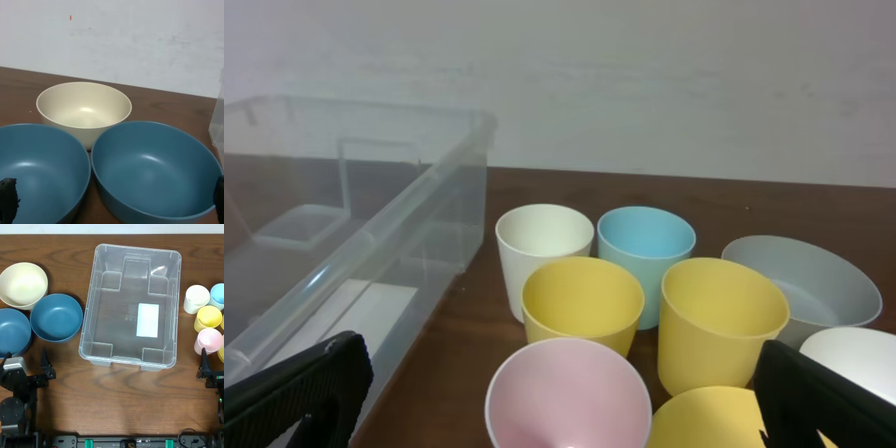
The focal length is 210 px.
Taken left-right from the claw, the cream bowl at pixel 84,111 is located 6.1 centimeters left.
The fingertips would come level with the cream bowl at pixel 84,111 after a forward move of 33.7 centimeters.
